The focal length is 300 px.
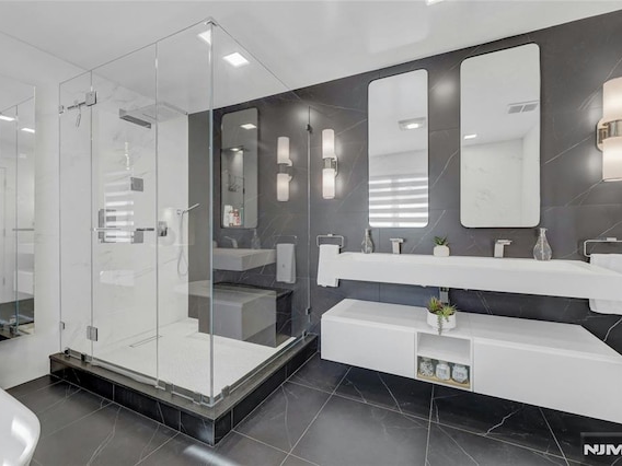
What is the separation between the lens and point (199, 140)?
2053mm

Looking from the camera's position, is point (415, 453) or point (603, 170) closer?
point (415, 453)

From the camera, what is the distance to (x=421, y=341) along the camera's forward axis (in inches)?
81.6

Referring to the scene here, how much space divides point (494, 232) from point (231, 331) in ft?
6.75

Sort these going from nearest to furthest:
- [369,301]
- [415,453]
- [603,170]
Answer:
1. [415,453]
2. [603,170]
3. [369,301]

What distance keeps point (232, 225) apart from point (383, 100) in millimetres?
1673

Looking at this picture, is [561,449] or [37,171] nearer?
[561,449]

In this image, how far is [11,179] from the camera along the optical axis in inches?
80.4

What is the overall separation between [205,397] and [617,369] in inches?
84.6

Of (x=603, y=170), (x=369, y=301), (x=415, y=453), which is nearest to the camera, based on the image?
(x=415, y=453)

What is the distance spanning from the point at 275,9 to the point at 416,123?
135 centimetres

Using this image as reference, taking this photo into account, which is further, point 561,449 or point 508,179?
point 508,179

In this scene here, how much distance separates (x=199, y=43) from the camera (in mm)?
1925

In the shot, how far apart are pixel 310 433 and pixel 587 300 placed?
1977mm

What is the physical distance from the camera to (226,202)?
2.07 m

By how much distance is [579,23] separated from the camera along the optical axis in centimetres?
207

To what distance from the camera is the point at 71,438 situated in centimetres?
162

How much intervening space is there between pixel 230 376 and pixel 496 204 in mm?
2230

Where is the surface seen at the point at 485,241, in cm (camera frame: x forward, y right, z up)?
(229, 129, -6)

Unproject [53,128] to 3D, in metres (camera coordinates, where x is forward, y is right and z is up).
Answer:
(2.36, -2.10, 0.85)

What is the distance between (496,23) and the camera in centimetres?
207

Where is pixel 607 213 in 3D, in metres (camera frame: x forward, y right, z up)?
(1.99, 1.88, 0.12)

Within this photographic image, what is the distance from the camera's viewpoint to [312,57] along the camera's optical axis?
2401 mm
